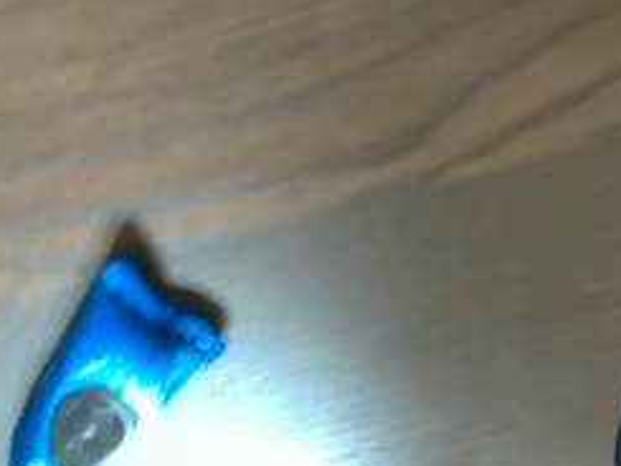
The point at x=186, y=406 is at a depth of 35.7 cm.
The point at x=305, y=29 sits 33.2 cm from the camera.
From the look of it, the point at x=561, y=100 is 34.6 cm from the camera.
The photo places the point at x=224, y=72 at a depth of 33.3 cm.
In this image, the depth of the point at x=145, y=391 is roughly 32.5 cm.
